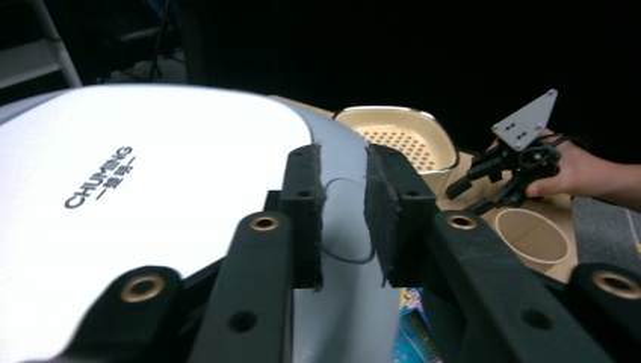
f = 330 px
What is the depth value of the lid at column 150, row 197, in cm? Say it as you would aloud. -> Thirteen centimetres
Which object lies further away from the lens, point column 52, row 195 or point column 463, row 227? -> Point column 52, row 195
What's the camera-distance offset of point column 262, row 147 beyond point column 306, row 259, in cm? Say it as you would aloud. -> Seven centimetres
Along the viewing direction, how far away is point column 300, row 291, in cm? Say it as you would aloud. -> Nine centimetres
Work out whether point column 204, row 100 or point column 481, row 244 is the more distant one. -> Point column 204, row 100
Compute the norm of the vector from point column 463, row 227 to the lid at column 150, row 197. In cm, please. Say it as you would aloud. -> Eleven centimetres
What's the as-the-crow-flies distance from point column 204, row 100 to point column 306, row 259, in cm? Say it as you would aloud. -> Thirteen centimetres
